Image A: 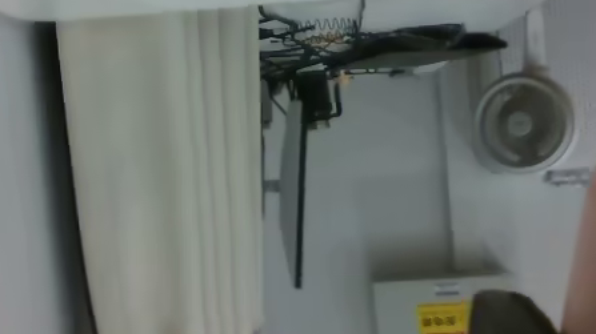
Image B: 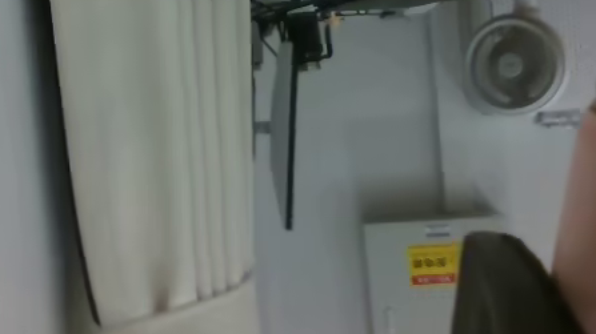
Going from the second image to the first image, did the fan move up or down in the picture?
down
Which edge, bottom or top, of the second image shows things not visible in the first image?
bottom
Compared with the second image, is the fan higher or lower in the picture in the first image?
lower
